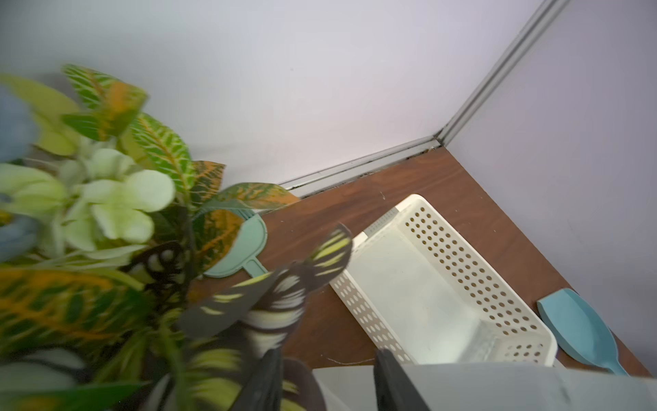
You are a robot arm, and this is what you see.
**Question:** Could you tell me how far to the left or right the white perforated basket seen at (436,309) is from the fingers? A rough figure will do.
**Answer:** 19 cm right

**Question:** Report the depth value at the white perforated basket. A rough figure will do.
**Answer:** Roughly 40 cm

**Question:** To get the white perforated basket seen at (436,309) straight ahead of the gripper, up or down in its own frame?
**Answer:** Down

